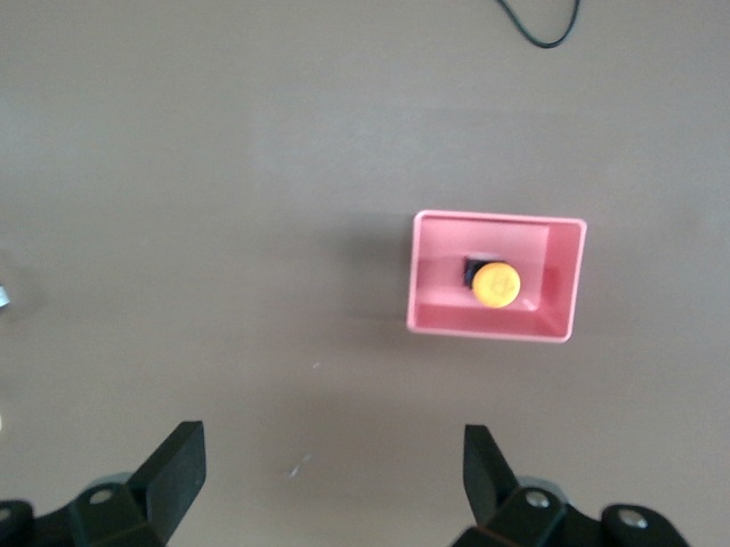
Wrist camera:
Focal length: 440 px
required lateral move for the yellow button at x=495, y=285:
right
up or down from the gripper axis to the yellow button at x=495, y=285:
up
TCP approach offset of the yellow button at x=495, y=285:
0.22 m
